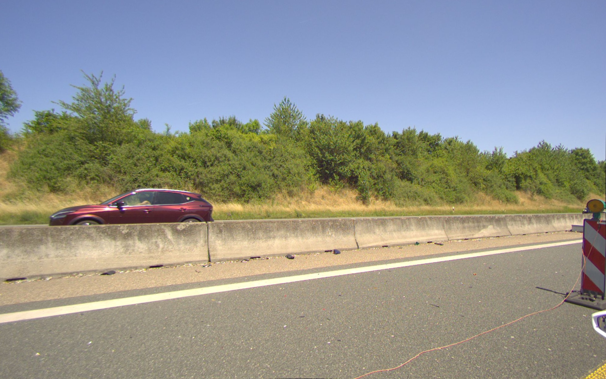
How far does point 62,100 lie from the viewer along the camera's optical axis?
2641 cm

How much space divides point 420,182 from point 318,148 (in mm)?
16858

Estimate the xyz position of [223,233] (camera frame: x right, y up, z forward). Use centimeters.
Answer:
(-178, -88, 679)

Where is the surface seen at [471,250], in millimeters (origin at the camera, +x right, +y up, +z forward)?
(4353, -1490, 8134)

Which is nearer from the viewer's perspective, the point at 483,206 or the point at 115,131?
the point at 115,131

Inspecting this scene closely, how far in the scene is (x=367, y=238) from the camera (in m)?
8.89

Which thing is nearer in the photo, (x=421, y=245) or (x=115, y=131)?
(x=421, y=245)

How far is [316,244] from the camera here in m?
7.84

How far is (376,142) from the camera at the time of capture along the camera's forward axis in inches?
1697

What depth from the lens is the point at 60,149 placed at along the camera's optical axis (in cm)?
2361

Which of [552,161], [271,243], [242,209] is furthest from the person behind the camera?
[552,161]

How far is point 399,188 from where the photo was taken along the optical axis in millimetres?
40267

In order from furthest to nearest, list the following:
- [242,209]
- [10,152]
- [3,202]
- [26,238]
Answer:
1. [10,152]
2. [3,202]
3. [242,209]
4. [26,238]

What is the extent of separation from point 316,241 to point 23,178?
24660mm

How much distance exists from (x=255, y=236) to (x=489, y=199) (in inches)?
2088

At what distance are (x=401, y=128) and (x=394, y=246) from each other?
46731mm

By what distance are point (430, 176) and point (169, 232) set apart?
45491mm

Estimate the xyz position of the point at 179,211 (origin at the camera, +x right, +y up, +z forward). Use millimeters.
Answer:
(-3863, -580, 9555)

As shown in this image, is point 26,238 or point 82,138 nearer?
point 26,238

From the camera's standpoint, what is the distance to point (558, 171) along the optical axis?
233 ft

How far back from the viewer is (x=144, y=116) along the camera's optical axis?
1232 inches

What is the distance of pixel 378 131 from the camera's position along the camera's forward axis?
4424cm

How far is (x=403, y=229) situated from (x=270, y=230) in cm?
459
